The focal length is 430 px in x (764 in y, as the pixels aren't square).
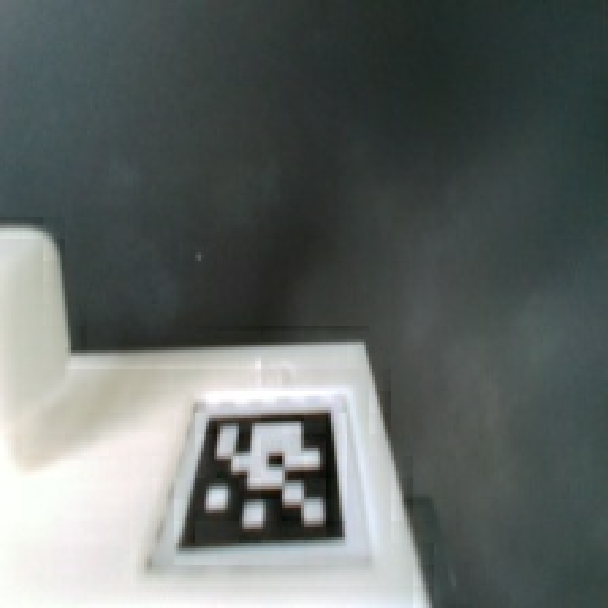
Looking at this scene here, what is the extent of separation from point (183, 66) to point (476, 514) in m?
0.109

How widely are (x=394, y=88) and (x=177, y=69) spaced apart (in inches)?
2.10

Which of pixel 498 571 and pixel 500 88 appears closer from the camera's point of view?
pixel 500 88

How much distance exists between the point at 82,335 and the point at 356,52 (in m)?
0.084

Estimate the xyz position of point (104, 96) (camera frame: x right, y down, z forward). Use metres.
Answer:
(-0.050, -0.028, 0.105)

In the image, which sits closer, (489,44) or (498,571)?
(489,44)

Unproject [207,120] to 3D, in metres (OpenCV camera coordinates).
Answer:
(-0.025, -0.025, 0.107)

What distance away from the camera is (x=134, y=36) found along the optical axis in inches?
4.05

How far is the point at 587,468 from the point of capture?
0.128 meters

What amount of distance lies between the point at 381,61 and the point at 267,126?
0.029 meters

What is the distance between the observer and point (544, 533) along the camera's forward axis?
131mm

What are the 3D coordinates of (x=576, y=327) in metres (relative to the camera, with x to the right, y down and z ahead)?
(0.074, 0.004, 0.119)

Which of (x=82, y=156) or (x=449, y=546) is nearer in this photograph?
(x=82, y=156)

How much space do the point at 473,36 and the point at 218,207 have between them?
68 millimetres

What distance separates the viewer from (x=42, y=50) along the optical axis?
0.338ft

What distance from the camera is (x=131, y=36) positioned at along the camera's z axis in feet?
0.338

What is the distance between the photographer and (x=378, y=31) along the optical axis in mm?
104

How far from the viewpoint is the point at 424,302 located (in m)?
0.117

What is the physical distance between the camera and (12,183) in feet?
0.357

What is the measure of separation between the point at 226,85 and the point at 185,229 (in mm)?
24

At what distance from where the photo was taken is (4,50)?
10.3 centimetres
